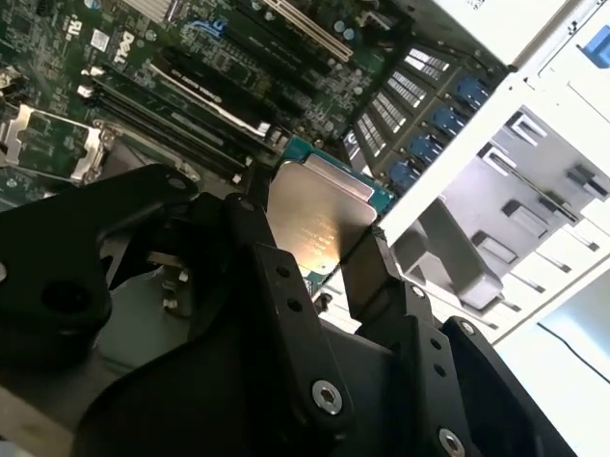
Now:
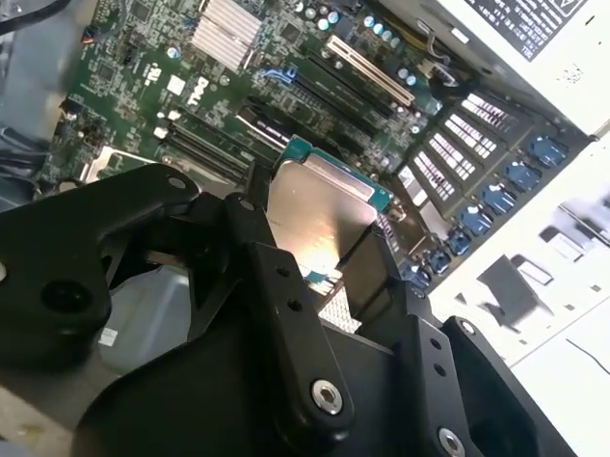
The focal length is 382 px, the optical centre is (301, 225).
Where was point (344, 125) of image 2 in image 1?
[282, 86]
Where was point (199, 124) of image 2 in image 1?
[127, 83]
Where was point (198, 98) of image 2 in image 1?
[124, 55]
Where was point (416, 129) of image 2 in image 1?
[360, 90]
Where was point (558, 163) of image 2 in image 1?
[481, 103]
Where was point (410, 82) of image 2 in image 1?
[347, 36]
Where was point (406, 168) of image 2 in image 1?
[350, 132]
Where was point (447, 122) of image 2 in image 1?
[390, 81]
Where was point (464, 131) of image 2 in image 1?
[403, 86]
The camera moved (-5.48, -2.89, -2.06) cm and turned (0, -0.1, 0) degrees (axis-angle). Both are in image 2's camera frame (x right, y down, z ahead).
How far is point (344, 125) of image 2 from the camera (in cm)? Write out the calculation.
Match in image 1: (282, 86)
Lens distortion: small
Corrected for the turn = (282, 86) rotated by (0, 0.1, 0) degrees = (283, 86)
Shift in x = 283 - 344 = -61 px
Pixels from centre = 283 - 301 = -18 px
Depth = (focal length · move right - pixels from centre · move ahead) / shift = (382 · (-5.48) - (-18) · (-2.06)) / (-61) = (-2093.36 - 37.08) / (-61) = -2130.44 / (-61) = 34.9 cm
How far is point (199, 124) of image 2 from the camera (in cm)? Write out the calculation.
Match in image 1: (127, 83)
Lens distortion: small
Corrected for the turn = (127, 83) rotated by (0, 0.1, 0) degrees = (128, 83)
Shift in x = 128 - 199 = -71 px
Pixels from centre = 128 - 301 = -173 px
Depth = (focal length · move right - pixels from centre · move ahead) / shift = (382 · (-5.48) - (-173) · (-2.06)) / (-71) = (-2093.36 - 356.38) / (-71) = -2449.74 / (-71) = 34.5 cm
